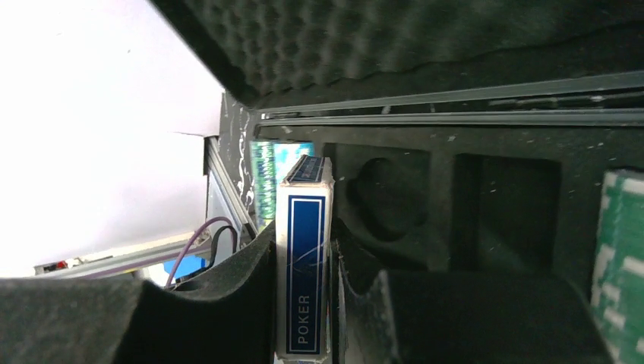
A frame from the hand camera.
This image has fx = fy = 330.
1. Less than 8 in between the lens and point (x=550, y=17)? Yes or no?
Yes
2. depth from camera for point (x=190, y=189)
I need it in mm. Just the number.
713
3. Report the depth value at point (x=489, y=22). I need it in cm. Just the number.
11.7
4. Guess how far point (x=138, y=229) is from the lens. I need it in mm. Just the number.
714
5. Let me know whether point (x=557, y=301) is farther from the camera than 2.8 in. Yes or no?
No
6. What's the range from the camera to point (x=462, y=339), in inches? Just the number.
1.2
